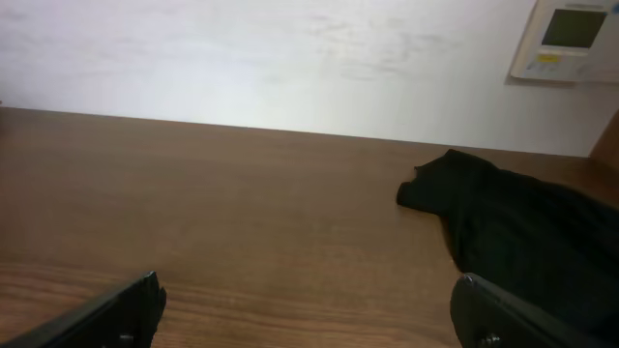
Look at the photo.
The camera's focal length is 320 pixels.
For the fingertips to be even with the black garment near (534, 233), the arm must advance 23 centimeters.
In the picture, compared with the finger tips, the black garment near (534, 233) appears higher.
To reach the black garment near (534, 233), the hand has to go right.
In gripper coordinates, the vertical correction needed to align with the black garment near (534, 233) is 15 centimeters down.
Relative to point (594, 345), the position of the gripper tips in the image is higher.
